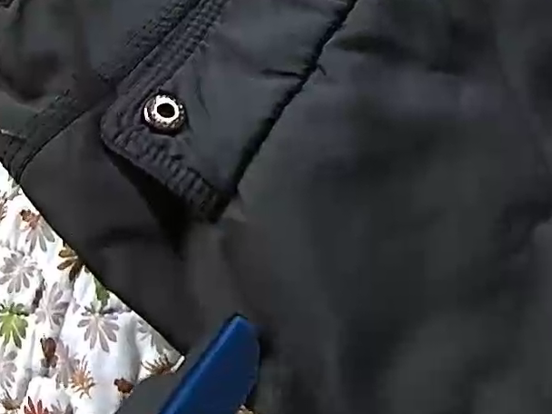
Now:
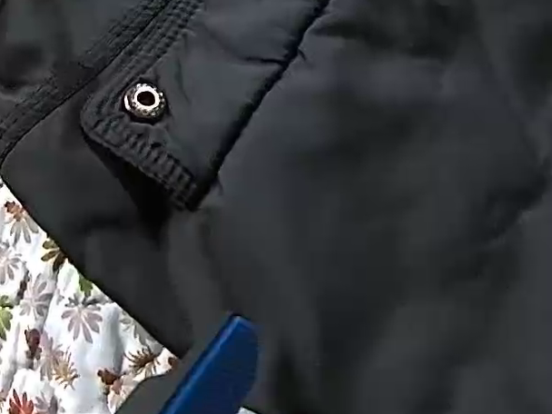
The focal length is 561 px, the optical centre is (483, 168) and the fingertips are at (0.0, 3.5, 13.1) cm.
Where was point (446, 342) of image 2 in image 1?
[467, 357]
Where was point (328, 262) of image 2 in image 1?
[350, 277]
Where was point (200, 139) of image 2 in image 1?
[220, 152]
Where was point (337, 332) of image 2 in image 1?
[359, 347]
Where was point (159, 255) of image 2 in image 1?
[180, 267]
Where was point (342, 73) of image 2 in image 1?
[361, 88]
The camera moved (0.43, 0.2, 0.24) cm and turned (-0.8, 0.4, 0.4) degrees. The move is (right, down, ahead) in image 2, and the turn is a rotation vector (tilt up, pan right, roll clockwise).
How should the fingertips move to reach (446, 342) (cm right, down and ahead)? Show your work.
Match in image 1: (467, 357)
Lens distortion: too large to triangulate
Depth: about 14.2 cm
Right of the camera: about -1.0 cm
Down from the camera: about 4.6 cm
From the fingertips = (right, down, depth) - fingertips = (-1.0, 4.6, 14.2) - (0.0, 3.5, 13.1) = (-1.0, 1.1, 1.1) cm
Between the fingers? maybe
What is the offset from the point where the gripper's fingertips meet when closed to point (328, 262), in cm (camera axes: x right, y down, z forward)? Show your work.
Match in image 1: (350, 277)
Lens distortion: too large to triangulate
Depth: about 13.9 cm
Right of the camera: about -4.0 cm
Down from the camera: about 2.4 cm
From the fingertips = (right, down, depth) - fingertips = (-4.0, 2.4, 13.9) - (0.0, 3.5, 13.1) = (-4.0, -1.1, 0.8) cm
Between the fingers? maybe
